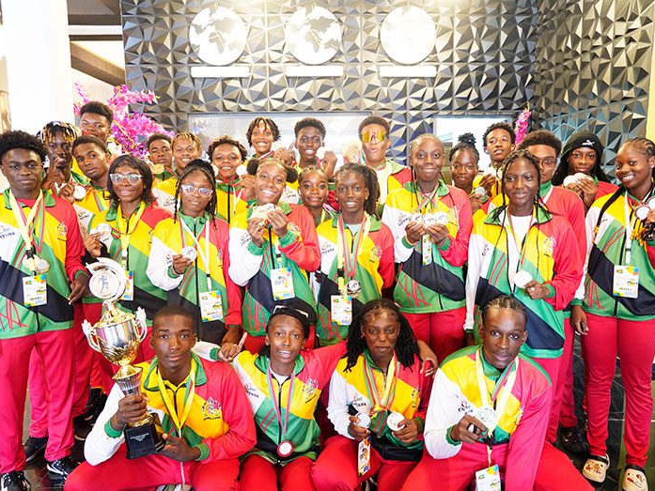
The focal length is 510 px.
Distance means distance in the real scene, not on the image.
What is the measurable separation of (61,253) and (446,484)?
2.56 meters

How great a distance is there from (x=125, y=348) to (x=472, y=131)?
6.82 metres

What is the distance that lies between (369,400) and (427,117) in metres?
5.89

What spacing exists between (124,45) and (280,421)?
22.2ft

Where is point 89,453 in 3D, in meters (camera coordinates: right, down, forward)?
(-1.13, 0.99, 2.45)

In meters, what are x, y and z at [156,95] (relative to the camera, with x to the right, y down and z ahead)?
(-2.54, -2.23, 7.62)

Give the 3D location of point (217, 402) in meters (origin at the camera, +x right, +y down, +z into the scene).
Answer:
(-0.56, 0.81, 2.63)

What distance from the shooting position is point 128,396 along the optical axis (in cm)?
214

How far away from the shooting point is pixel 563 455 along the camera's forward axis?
2775mm

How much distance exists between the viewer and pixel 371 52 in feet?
25.1

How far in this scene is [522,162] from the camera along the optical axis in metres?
2.84

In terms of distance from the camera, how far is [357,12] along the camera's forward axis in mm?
7573

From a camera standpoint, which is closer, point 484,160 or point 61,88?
point 61,88

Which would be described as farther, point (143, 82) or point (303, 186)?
point (143, 82)

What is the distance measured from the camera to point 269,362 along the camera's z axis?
2811 millimetres

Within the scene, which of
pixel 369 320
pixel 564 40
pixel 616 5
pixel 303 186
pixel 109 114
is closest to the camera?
pixel 369 320

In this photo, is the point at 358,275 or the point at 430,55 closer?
the point at 358,275

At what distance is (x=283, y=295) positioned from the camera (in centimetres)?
306

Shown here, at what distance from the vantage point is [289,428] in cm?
280

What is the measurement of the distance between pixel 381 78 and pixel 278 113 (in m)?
1.64

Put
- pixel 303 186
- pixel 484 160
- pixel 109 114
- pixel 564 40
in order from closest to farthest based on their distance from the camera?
pixel 303 186 → pixel 109 114 → pixel 564 40 → pixel 484 160

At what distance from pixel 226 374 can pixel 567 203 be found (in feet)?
7.45

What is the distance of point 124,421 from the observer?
2220 mm
